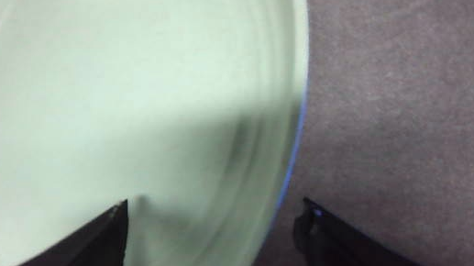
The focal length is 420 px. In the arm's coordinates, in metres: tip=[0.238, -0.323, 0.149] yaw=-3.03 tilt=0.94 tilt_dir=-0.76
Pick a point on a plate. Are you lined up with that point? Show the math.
Plate: at (115, 92)
Where the gripper would land, going straight down: (214, 214)
Gap right in the picture: about -0.042 m
Gap up in the picture: about 0.050 m
Picture right, in the arm's axes = (cos(yaw), sin(yaw)) = (cos(-3.03), sin(-3.03)) = (-0.994, -0.111)
Picture up, in the arm's axes = (-sin(yaw), cos(yaw)) = (0.111, -0.994)
Move = gap right * picture right + gap up * picture up = -0.042 * (-0.994, -0.111) + 0.050 * (0.111, -0.994) = (0.047, -0.045) m
Goal = tip + move = (0.238, -0.323) + (0.047, -0.045) = (0.285, -0.368) m
Distance to move = sqrt(0.047^2 + (-0.045)^2) = 0.065 m
Lined up (within 0.02 m)? 0.065 >= 0.02, so no
